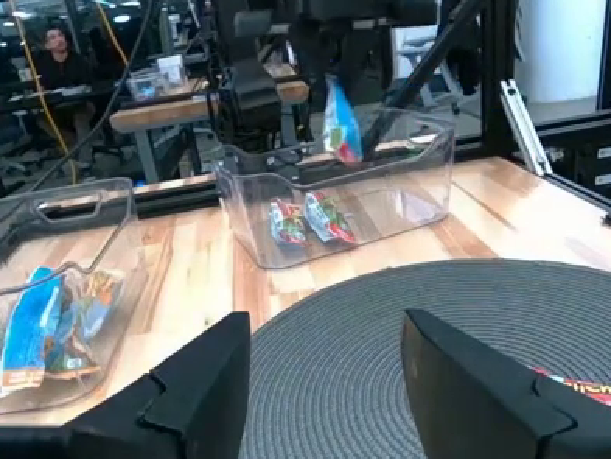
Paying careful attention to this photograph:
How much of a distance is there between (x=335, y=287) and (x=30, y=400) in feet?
0.872

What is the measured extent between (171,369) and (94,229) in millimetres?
686

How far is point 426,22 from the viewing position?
1.532 feet

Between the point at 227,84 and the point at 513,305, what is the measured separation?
1.446 ft

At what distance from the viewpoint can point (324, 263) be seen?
0.521 m

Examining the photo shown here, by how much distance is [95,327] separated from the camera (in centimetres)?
42.4

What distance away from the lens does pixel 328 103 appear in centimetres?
50.3

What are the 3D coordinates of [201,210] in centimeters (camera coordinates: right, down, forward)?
(-15.1, -2.7, 72.7)

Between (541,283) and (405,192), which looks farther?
(405,192)

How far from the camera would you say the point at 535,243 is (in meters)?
0.506

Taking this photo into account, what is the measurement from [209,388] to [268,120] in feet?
2.081

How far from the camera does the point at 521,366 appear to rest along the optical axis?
0.078 m

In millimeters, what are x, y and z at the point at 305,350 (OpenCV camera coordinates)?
(0, 93, 382)

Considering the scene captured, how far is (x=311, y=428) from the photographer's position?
1.000ft

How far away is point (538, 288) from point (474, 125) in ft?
1.411

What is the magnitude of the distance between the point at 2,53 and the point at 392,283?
13.143ft

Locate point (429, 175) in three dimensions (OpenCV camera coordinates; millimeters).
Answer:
(133, -58, 550)

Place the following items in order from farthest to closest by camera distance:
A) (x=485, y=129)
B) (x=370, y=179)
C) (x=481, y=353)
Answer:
(x=485, y=129), (x=370, y=179), (x=481, y=353)

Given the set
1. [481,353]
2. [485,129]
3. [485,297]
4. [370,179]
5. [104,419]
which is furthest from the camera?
[485,129]

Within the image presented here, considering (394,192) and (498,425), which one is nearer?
(498,425)

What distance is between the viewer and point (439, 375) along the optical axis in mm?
85

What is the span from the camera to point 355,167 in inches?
20.24

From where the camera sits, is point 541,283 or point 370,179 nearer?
point 541,283
